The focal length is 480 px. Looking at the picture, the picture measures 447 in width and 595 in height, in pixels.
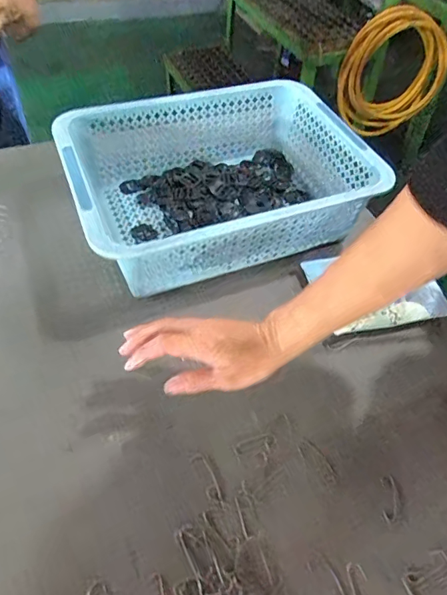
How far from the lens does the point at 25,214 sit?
2.284 feet

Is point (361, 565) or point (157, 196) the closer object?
point (361, 565)

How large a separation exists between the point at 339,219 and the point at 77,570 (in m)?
0.477

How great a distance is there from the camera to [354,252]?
1.407ft

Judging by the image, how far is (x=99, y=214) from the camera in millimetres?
544

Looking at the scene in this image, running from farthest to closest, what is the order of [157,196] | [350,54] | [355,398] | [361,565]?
[350,54], [157,196], [355,398], [361,565]

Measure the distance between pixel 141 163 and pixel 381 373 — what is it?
1.532ft

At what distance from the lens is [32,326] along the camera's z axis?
1.877 feet

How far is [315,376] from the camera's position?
553 millimetres

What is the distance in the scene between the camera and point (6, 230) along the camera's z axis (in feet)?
2.208

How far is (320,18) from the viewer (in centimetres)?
248.9

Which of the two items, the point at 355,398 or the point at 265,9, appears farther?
the point at 265,9

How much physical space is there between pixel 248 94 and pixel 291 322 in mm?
463

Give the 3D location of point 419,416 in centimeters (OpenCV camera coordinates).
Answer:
(21.3, 12.8, 53.2)

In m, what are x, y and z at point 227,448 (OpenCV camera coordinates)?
(0.005, 0.149, 0.499)

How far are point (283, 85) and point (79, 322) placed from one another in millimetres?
494

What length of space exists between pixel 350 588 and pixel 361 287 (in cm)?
25.5

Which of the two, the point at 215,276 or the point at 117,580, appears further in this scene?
the point at 215,276

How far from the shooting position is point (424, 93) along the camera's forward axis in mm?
1594

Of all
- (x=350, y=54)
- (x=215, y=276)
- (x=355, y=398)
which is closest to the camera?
(x=355, y=398)

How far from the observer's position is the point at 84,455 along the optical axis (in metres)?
0.483

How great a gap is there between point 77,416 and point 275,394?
0.207 m

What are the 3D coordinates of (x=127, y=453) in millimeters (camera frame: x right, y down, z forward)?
(-93, 150, 491)
